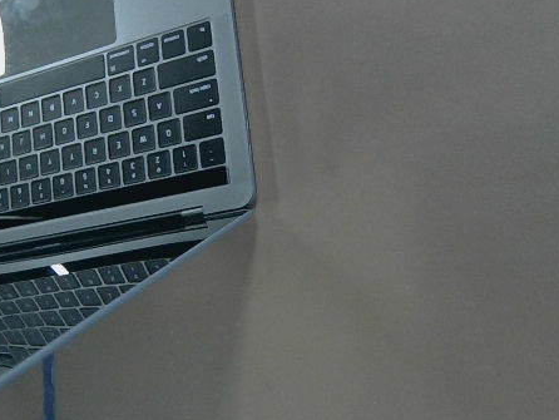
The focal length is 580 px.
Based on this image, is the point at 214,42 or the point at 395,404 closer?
the point at 395,404

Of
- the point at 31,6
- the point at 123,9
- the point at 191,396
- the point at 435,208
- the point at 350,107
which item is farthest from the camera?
the point at 31,6

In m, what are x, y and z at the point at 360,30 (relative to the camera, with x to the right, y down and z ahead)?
(0.046, -0.102, 0.329)

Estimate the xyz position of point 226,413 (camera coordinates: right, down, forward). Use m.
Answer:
(-0.031, 0.119, 0.342)

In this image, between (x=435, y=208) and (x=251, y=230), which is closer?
(x=435, y=208)

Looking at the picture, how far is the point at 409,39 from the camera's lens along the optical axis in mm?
318

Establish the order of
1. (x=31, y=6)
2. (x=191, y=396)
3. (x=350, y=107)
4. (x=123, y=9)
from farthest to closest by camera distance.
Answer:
1. (x=31, y=6)
2. (x=123, y=9)
3. (x=191, y=396)
4. (x=350, y=107)

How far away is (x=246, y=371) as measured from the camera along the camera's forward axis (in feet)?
1.113

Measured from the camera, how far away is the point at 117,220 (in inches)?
14.63

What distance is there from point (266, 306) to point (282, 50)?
0.499ft

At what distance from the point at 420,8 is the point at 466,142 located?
0.261ft

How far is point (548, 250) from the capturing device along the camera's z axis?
0.284 metres

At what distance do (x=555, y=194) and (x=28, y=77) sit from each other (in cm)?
34.9

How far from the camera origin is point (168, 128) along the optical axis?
1.186ft

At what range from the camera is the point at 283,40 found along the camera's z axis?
0.346 m

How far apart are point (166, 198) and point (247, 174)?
5.7cm

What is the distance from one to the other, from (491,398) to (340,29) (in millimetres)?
215

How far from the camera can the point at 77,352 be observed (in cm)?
38.6

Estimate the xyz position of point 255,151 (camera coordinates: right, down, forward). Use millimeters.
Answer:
(-15, -35, 347)

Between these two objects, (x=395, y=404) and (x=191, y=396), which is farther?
(x=191, y=396)

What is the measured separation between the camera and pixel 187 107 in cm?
35.7

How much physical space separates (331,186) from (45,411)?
0.810 feet

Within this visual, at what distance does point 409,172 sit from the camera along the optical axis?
0.313 meters
